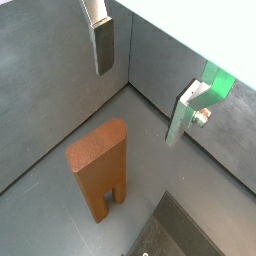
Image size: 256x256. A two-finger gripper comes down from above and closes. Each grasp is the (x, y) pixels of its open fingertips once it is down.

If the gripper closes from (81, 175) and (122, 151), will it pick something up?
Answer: No

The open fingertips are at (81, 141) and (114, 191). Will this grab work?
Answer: Yes

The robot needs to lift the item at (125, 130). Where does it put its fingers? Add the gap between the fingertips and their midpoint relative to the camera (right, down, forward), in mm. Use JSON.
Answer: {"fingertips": [[69, 188], [129, 136]], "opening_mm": 84, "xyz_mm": [-27, 28, 184]}

